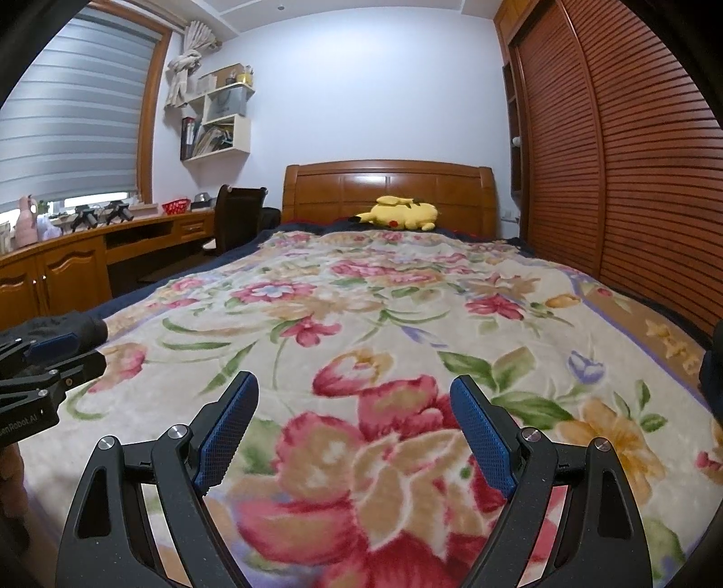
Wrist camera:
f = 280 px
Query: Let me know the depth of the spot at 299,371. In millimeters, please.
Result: 352mm
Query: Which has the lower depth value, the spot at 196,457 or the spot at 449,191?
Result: The spot at 196,457
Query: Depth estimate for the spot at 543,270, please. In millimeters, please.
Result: 666mm
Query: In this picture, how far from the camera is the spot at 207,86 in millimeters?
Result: 1582mm
